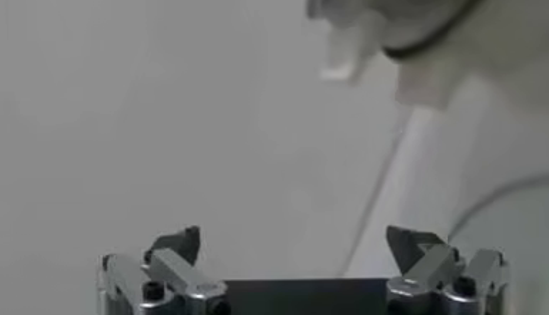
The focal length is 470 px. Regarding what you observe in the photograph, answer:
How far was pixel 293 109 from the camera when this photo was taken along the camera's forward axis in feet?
2.139

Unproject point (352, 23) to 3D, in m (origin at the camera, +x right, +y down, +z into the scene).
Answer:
(0.049, -0.084, 0.291)

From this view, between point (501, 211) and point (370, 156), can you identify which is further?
point (370, 156)

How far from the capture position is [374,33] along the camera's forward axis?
0.286m

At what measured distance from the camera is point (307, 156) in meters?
0.666

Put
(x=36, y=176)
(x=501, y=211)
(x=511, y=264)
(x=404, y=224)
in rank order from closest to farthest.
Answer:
(x=511, y=264) < (x=501, y=211) < (x=404, y=224) < (x=36, y=176)

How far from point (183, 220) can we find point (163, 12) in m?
0.286

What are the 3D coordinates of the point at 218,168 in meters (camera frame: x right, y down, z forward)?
(-0.078, 0.015, 0.655)

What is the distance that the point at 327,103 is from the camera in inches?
25.81

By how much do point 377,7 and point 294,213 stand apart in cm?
44.0

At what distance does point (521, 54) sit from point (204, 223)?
19.02 inches

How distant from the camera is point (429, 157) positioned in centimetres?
56.8

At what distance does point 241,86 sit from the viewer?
63.9 centimetres

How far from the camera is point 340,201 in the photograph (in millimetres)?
683

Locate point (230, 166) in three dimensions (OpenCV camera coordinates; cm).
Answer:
(-6.2, 1.1, 65.6)

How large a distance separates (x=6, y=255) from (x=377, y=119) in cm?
54.7

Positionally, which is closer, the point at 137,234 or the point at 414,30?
the point at 414,30

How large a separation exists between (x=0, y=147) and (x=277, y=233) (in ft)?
1.291

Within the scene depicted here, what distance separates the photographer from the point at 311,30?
63.6cm

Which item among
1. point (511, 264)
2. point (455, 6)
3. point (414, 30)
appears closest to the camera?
point (455, 6)

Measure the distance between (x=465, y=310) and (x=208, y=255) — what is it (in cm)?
54.9

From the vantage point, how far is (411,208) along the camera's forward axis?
56.8 cm

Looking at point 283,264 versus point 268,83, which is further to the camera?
point 283,264
